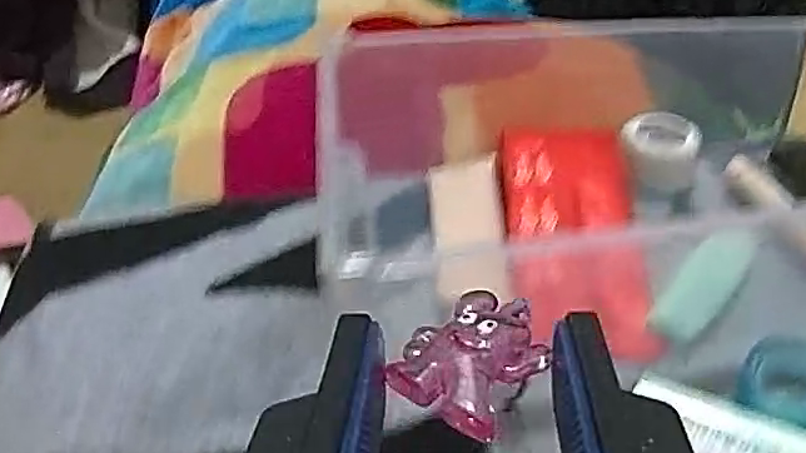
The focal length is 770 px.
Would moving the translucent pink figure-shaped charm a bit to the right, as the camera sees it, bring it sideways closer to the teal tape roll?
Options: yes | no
yes
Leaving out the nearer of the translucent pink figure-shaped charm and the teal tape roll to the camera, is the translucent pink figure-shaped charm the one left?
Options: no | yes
no
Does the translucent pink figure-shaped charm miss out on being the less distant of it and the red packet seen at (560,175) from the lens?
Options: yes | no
no
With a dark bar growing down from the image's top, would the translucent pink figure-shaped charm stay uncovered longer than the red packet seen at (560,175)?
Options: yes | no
yes
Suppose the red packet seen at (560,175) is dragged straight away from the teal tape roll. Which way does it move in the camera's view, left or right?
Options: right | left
left
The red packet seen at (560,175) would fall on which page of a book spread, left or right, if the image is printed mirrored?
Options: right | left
left
